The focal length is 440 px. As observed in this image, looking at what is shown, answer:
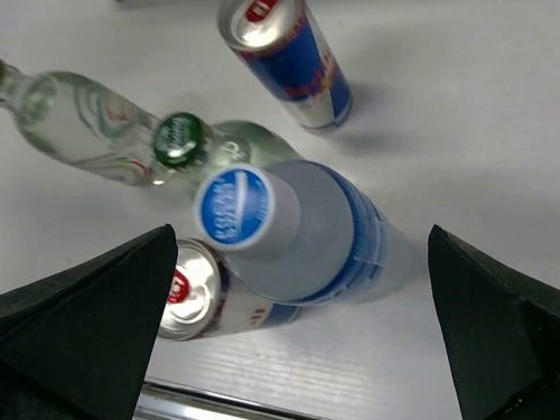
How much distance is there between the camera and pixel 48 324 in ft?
0.281

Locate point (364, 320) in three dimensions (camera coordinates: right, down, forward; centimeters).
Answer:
(6.1, 8.0, 31.9)

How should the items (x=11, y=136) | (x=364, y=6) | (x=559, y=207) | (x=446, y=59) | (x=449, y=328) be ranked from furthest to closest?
(x=11, y=136) > (x=364, y=6) > (x=446, y=59) > (x=559, y=207) > (x=449, y=328)

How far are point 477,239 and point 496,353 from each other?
0.750 ft

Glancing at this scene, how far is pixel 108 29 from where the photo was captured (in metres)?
0.480

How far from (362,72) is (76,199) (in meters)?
0.300

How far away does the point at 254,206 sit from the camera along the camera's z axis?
0.137m

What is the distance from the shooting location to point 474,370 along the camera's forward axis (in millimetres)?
103

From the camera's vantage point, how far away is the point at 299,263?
164mm

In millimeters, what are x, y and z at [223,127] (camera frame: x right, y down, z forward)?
(-29, -42, 226)

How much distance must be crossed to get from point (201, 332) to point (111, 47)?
1.212ft

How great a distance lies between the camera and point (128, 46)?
1.520ft

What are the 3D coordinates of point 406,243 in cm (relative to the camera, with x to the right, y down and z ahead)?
(9.2, 2.4, 31.7)

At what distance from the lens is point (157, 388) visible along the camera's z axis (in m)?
0.372

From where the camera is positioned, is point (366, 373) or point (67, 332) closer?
point (67, 332)

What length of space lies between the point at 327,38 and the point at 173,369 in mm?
306

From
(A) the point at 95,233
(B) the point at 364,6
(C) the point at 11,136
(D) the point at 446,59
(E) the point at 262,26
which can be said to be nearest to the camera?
(E) the point at 262,26

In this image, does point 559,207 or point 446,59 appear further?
point 446,59

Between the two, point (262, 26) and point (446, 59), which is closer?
point (262, 26)

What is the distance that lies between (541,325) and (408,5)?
34.6 centimetres

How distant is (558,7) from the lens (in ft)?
1.003

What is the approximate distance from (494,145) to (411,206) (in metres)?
0.075

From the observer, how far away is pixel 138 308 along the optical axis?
0.125 metres
